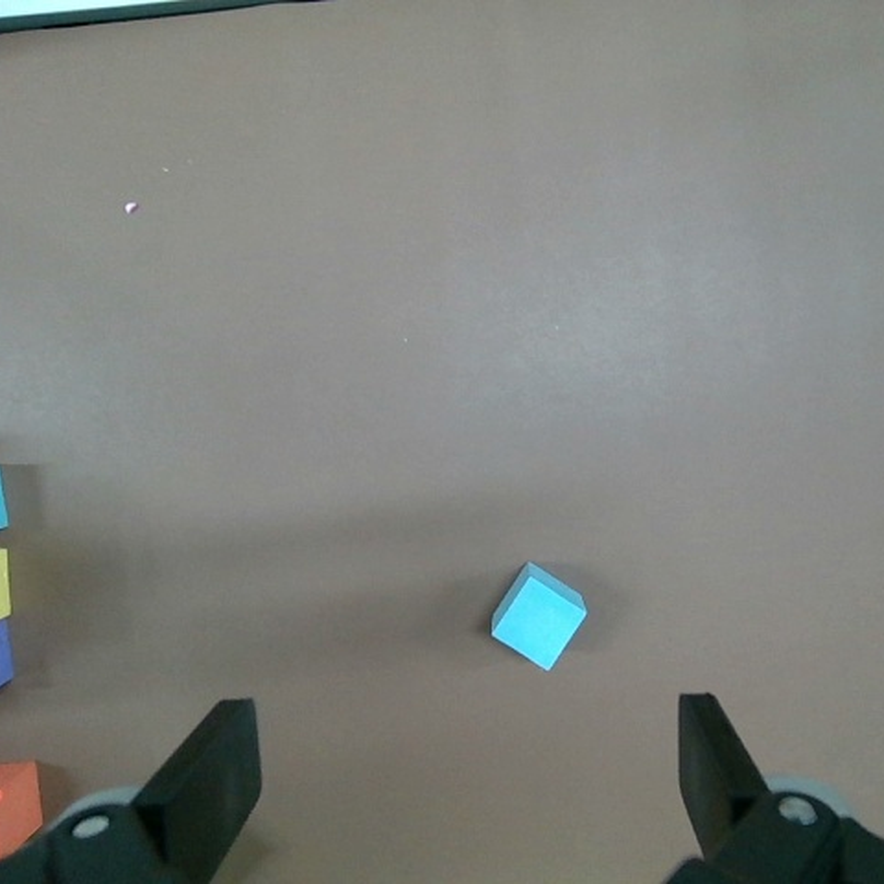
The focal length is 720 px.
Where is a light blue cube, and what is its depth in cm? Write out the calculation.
Pixel: (540, 612)
Edges: (516, 651), (560, 583)
Size in the image = sqrt((560 - 516)**2 + (651 - 583)**2) = 81 px
True size ~ 6.9 cm
Depth = focal length * true size / size in the image = 720 * 6.9 / 81 = 61.3 cm
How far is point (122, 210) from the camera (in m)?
0.63
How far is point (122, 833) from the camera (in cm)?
10.1
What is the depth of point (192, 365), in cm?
64.2
